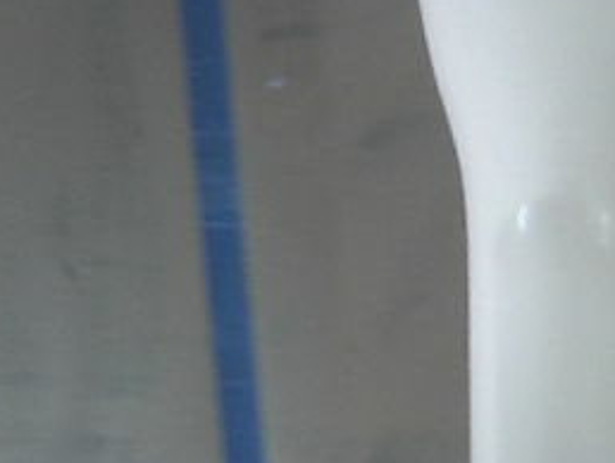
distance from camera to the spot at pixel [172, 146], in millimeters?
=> 265 millimeters
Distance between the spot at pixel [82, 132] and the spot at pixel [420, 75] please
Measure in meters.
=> 0.079 meters
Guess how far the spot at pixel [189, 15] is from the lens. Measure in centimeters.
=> 26.3 centimeters
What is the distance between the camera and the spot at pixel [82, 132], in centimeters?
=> 26.8 centimeters
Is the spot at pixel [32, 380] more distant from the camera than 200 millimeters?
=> Yep
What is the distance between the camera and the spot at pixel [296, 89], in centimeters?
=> 26.0 centimeters
